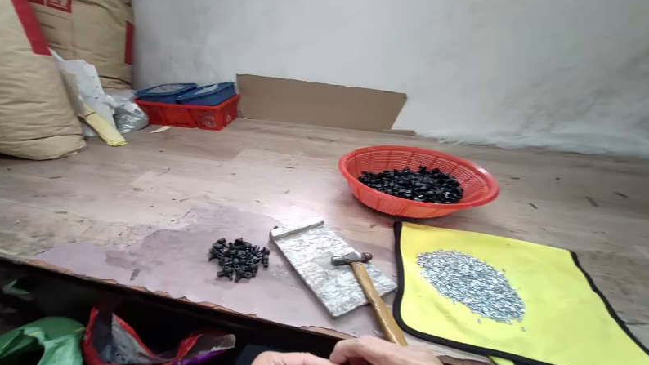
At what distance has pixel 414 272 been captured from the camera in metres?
0.406

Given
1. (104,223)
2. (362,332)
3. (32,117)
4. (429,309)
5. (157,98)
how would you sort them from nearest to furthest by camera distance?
(362,332) < (429,309) < (104,223) < (32,117) < (157,98)

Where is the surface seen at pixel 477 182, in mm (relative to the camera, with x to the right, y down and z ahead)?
(312, 8, 602)

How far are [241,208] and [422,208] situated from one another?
0.351 meters

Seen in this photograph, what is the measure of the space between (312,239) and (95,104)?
0.897 meters

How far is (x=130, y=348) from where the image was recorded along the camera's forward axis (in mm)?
398

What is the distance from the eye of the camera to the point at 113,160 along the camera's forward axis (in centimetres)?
67.3

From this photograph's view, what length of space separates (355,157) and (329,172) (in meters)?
0.102

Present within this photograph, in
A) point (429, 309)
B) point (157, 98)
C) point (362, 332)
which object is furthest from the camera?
point (157, 98)

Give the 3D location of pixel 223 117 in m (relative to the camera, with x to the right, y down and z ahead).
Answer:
(-0.371, -0.307, 0.966)

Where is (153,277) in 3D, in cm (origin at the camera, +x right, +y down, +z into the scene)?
(-26.1, 19.1, 33.3)

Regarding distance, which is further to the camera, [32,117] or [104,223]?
[32,117]

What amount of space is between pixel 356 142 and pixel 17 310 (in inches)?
62.90

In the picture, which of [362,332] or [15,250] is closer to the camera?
[362,332]

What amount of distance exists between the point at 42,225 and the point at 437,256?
0.737 m

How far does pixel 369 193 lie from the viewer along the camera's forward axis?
0.507m

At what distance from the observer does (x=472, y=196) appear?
1.880 feet

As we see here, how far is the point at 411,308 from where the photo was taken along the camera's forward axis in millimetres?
349

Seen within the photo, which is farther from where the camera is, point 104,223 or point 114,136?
point 114,136

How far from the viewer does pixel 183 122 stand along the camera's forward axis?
94.4 centimetres

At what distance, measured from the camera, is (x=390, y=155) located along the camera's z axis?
2.301ft

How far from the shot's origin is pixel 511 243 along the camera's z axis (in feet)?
1.684

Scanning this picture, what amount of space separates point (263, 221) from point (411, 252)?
278 mm
